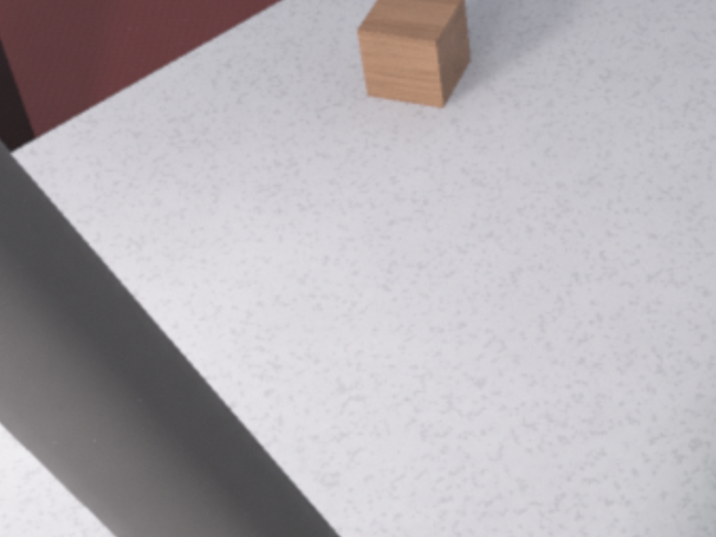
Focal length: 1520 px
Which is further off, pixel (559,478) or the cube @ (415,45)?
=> The cube @ (415,45)
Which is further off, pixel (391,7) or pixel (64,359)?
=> Pixel (391,7)
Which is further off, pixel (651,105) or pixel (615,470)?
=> Pixel (651,105)
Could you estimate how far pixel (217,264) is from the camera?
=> 98.2cm
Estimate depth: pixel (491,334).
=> 90.7cm
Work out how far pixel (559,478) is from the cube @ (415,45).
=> 34.7cm
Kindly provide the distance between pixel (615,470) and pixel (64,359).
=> 48.0cm
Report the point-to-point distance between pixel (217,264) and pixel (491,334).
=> 18.9cm
